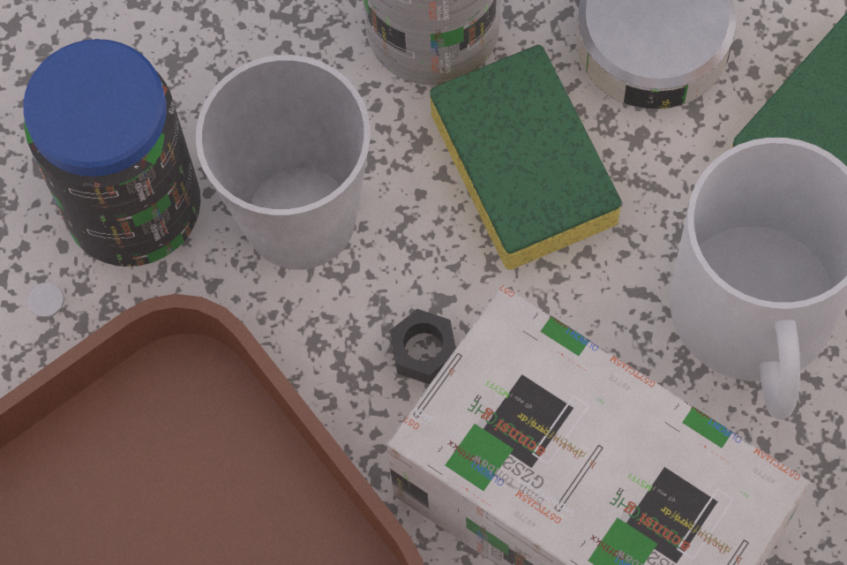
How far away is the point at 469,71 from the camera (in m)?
1.242

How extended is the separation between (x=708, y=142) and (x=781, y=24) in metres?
0.083

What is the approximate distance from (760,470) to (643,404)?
0.206 feet

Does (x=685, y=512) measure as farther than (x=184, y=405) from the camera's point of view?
No

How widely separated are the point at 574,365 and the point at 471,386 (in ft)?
0.166

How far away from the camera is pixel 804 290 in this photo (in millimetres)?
1198

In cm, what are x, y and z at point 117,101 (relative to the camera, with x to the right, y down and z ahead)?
(-14.8, -8.8, 110.0)

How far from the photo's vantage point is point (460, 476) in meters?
1.072

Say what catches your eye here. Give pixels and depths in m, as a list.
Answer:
- box (580, 456): 1.074 m
- mug (767, 253): 1.205 m

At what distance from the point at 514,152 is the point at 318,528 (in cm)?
22.3

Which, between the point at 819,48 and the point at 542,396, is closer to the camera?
the point at 542,396

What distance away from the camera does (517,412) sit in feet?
3.550

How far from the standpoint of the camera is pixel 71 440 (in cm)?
118.1

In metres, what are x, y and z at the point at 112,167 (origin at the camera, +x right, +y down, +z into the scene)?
(-0.150, -0.055, 1.095)

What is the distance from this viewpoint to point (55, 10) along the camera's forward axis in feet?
4.167

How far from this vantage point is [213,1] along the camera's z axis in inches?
49.98

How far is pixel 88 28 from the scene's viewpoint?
126.6 cm
